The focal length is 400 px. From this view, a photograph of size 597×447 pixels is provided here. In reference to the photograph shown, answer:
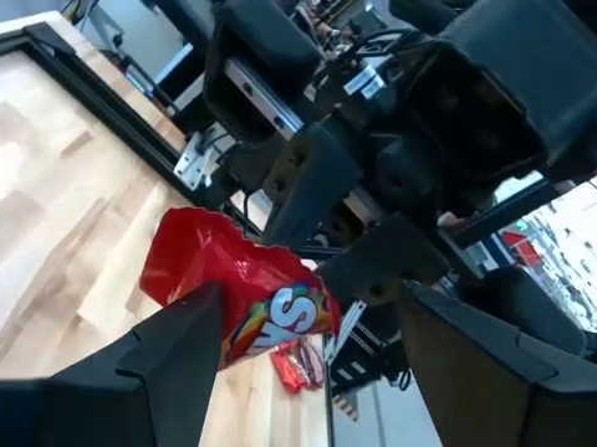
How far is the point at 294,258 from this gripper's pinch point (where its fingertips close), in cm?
1.3

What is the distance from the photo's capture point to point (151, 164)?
0.672 metres

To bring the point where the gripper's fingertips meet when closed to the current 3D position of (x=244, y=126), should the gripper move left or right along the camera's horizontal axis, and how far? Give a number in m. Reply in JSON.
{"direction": "left", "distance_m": 0.030}

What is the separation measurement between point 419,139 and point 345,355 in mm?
851

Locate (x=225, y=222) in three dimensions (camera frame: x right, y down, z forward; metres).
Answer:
(-0.020, 0.000, 0.108)

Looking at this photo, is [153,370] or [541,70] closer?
[153,370]

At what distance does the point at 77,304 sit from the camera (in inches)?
16.61

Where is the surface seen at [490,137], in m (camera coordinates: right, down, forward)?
(0.062, -0.028, 0.133)

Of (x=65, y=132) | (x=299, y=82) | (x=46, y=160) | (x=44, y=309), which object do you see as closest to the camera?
(x=299, y=82)

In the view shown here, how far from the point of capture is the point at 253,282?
10.7 centimetres

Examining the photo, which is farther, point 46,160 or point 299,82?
point 46,160

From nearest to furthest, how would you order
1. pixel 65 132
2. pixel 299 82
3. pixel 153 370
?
pixel 153 370 < pixel 299 82 < pixel 65 132

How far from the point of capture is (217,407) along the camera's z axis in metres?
0.502

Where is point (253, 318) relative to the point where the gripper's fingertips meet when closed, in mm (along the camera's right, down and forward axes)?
(-16, 6, 1)

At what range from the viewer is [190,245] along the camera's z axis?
10.8 cm

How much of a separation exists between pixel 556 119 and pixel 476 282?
0.226ft

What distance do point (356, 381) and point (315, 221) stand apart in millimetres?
920

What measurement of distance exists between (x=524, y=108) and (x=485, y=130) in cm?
1.9

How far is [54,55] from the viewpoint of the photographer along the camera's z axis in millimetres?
603

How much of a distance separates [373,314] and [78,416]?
3.270ft

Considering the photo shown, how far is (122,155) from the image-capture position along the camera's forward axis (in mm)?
624

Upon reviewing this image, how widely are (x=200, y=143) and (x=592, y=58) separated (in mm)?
774

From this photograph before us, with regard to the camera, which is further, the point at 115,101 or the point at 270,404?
the point at 115,101

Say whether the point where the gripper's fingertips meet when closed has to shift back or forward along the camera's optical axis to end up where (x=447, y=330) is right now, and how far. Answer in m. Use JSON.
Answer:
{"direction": "back", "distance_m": 0.028}

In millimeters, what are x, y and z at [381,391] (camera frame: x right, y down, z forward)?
(617, 1270, 3051)

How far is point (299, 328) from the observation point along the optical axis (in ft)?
0.387

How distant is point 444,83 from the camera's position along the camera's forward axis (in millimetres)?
130
